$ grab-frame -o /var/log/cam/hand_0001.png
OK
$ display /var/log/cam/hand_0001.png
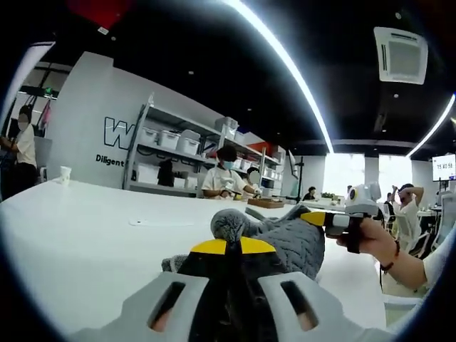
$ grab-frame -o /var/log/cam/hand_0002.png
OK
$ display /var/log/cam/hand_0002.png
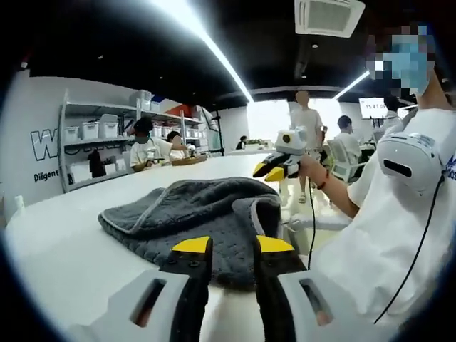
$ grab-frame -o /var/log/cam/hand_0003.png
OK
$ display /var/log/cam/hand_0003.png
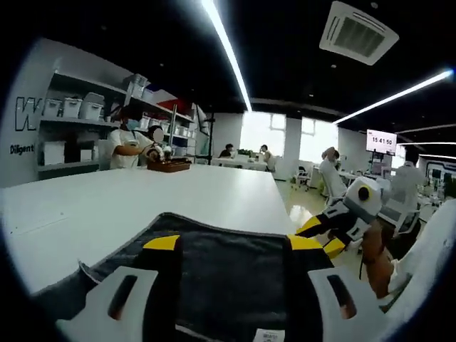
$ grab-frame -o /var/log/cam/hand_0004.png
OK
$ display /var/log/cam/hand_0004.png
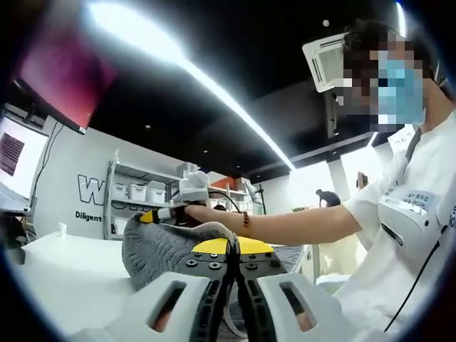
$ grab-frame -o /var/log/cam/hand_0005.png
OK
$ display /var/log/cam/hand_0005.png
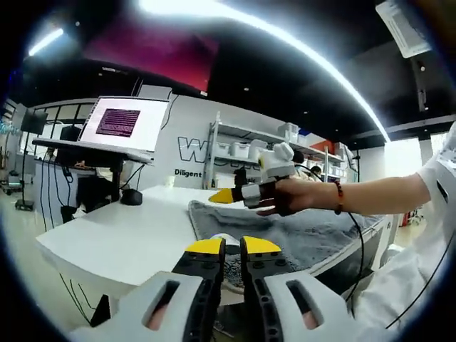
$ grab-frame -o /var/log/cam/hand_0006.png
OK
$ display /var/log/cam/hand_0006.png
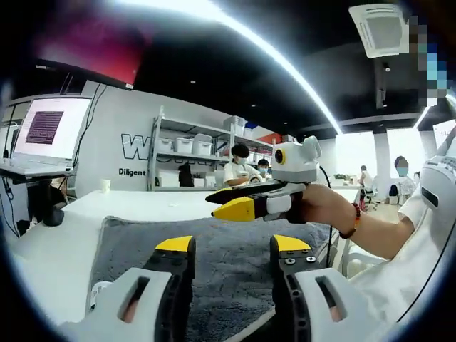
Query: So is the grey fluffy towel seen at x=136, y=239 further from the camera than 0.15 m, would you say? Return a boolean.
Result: true
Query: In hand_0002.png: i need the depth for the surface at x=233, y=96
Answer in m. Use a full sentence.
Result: The camera is separated from the surface at x=233, y=96 by 4.90 m.
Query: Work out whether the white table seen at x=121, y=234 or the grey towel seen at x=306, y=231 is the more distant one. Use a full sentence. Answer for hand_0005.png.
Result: Of the white table seen at x=121, y=234 and the grey towel seen at x=306, y=231, the one farther from the camera is the grey towel.
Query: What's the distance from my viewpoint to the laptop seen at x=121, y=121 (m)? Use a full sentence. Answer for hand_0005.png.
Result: Measured from the camera, the laptop seen at x=121, y=121 is 0.41 m away.
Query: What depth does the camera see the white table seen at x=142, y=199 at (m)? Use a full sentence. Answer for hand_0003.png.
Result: From where the picture was taken, the white table seen at x=142, y=199 is about 0.46 m away.
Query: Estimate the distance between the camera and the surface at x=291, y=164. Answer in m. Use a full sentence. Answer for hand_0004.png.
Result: The camera is separated from the surface at x=291, y=164 by 5.15 m.
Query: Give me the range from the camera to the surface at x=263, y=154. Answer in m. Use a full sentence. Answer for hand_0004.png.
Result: Looking through the camera, the surface at x=263, y=154 is about 4.48 m away.
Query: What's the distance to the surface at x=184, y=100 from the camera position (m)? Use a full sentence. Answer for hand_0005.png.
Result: The estimated depth of the surface at x=184, y=100 from the camera is 2.84 m.
